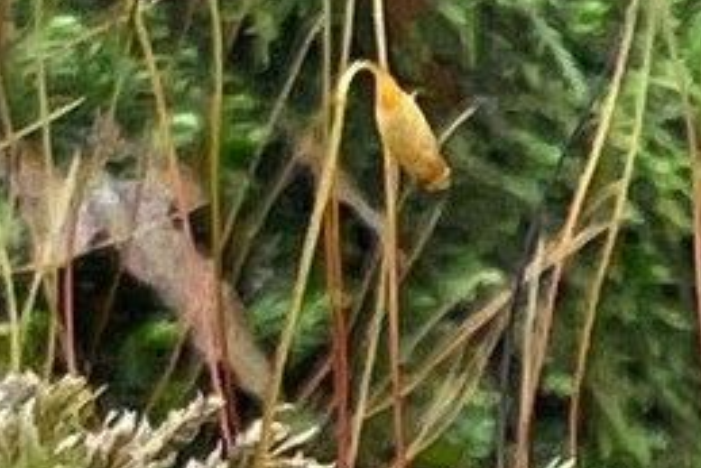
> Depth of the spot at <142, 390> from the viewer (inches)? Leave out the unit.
4
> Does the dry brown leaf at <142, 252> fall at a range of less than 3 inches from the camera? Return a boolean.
False
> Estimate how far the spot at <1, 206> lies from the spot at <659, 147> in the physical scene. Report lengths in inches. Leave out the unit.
1
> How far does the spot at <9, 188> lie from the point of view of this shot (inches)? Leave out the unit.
4
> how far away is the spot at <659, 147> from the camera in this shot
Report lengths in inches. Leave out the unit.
4
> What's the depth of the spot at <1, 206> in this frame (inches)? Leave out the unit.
4
